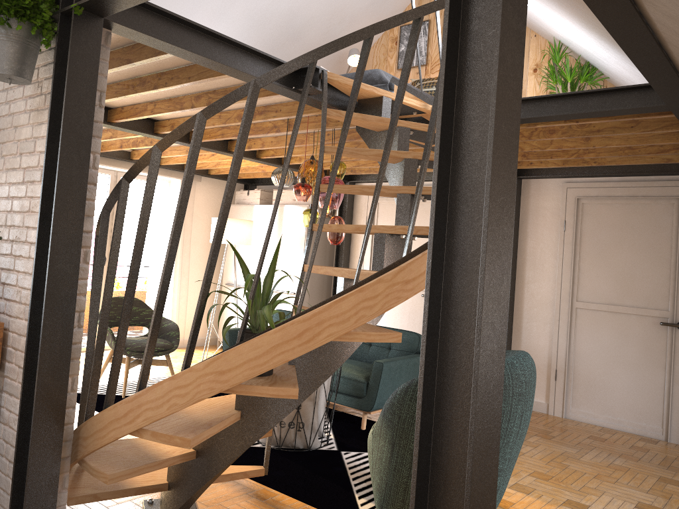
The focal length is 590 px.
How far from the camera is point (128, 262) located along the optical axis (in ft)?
24.8

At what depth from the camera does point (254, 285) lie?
2.28m

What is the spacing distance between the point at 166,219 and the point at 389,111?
472 cm

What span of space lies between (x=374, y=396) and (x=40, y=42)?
134 inches

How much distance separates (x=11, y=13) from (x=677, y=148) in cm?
446

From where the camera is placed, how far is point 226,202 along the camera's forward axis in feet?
7.61

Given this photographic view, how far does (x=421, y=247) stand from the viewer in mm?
2452

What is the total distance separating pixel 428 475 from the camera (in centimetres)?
130

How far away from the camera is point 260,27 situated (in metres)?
6.49

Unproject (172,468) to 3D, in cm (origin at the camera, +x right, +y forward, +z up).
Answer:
(-83, 291, -119)

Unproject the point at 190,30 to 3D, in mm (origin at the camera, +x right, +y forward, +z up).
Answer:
(-753, 2972, 1006)

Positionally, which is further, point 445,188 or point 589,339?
point 589,339

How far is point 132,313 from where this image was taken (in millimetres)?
5873

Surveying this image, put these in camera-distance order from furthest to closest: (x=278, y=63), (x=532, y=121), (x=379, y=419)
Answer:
(x=532, y=121) > (x=278, y=63) > (x=379, y=419)

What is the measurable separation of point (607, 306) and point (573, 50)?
238cm

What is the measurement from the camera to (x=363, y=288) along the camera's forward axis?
227 cm

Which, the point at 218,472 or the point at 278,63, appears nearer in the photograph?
the point at 218,472

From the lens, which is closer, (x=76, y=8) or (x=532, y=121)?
(x=76, y=8)

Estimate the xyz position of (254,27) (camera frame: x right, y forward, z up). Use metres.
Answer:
(-0.93, 6.46, 2.22)

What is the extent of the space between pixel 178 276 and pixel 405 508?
5455mm

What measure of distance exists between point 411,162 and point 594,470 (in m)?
2.71

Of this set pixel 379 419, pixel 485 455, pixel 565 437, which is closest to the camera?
pixel 485 455

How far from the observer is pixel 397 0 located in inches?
279
